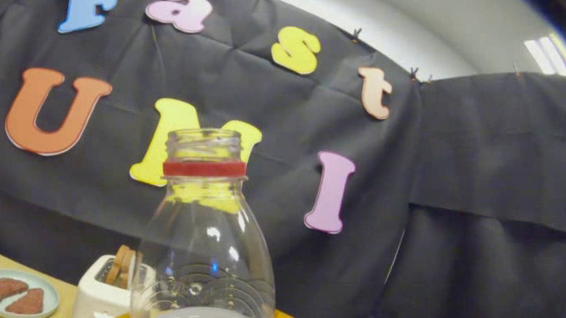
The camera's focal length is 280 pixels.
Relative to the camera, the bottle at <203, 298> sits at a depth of 0.078 m.
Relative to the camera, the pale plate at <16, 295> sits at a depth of 0.298 m.
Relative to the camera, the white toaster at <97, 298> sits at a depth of 0.299 m.
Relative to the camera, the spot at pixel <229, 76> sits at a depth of 0.878 m.
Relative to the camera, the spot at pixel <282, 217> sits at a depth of 0.845 m.
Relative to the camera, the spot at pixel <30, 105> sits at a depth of 0.567 m.
